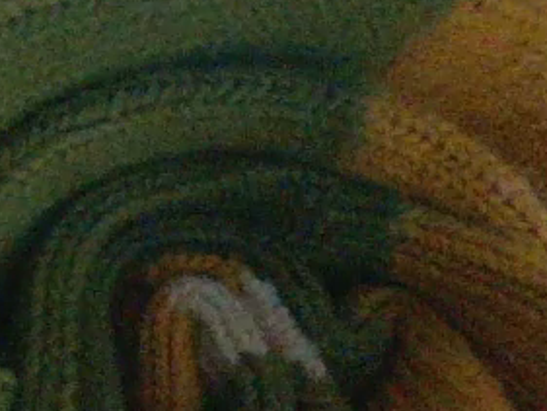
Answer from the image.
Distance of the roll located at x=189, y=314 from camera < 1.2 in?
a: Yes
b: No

b

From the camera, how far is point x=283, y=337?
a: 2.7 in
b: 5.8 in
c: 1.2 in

a

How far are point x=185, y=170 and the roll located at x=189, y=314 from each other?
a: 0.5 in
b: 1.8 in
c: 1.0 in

a

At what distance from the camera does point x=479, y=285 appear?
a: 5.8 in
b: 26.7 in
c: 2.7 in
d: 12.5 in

c

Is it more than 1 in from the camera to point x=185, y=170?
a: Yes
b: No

a

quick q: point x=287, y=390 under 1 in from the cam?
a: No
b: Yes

a

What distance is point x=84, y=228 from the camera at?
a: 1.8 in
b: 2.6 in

b

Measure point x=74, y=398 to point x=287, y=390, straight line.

0.7 in

